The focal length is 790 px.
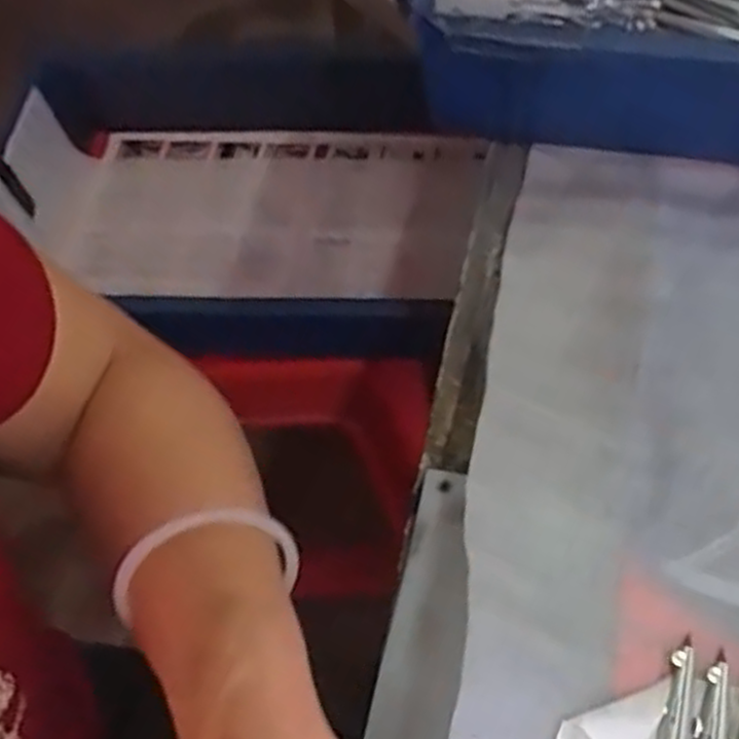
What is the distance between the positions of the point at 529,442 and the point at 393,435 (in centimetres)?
36.6

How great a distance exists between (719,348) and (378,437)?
373 millimetres

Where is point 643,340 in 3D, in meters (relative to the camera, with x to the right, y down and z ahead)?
(0.144, -0.013, 0.402)

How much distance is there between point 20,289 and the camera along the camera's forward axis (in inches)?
12.34

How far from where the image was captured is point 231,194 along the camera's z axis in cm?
78.2

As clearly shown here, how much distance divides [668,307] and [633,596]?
16.9cm

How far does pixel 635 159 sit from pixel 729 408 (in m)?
0.186

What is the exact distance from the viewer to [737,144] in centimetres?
46.3

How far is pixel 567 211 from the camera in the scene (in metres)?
0.469

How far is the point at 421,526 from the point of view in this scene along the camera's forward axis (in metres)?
0.354

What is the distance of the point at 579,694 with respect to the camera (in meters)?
0.278

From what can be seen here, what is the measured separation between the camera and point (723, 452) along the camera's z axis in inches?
14.02

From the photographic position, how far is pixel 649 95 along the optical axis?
0.450 m

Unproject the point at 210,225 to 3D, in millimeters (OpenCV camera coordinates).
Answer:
(-128, -113, 750)

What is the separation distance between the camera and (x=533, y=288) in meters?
0.430

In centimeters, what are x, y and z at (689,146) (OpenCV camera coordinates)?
(19.1, -12.7, 47.5)
